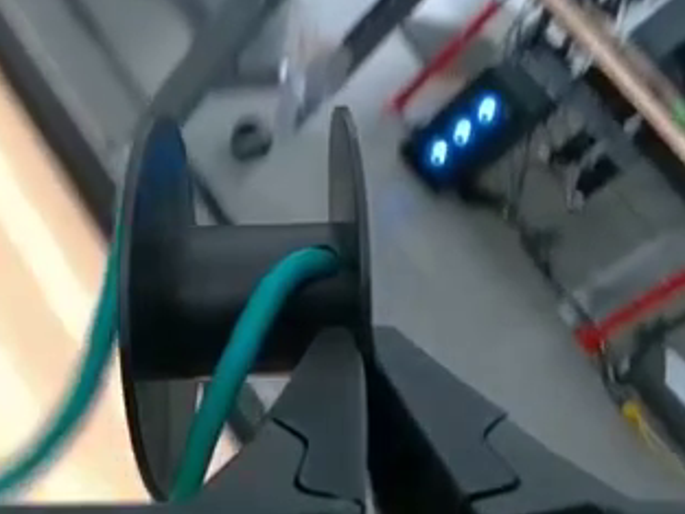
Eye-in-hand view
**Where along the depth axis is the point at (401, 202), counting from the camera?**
2.568 metres from the camera.

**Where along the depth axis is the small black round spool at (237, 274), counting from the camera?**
0.121 metres from the camera.

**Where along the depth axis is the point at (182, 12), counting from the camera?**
1.342 metres from the camera.

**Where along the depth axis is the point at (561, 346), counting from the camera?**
2.812 metres from the camera.

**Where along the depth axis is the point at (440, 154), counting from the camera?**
2.783 metres from the camera.

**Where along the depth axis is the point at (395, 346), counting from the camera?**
0.095 metres from the camera.

